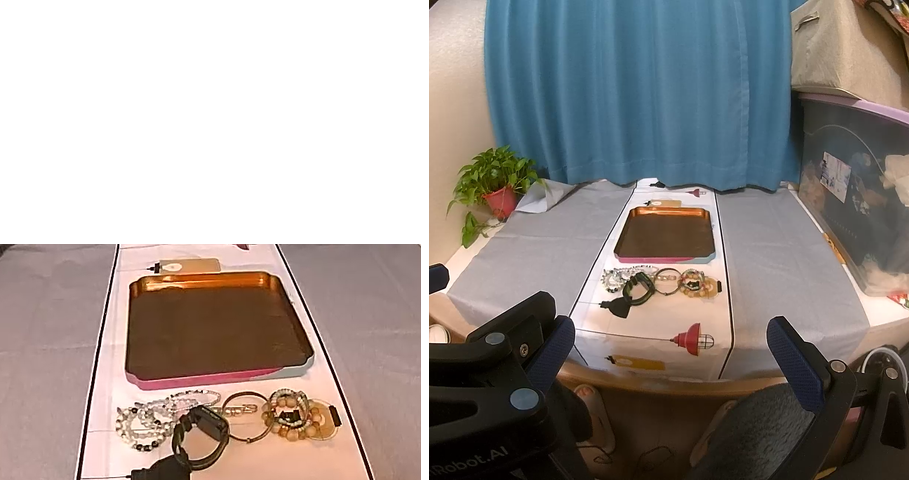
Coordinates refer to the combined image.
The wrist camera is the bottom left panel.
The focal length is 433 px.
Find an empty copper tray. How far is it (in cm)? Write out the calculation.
Position in the image: (138, 343)
Opposite edges: (127, 334), (299, 321)
Size in the image = sqrt((299 - 127)^2 + (334 - 321)^2) = 172 px
Physical size: about 26.3 cm
Distance from the camera = focal length * physical size / size in the image = 433 * 26.3 / 172 = 66.2 cm
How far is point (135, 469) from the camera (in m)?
0.47
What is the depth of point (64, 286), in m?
0.76
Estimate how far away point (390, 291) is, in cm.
69.0
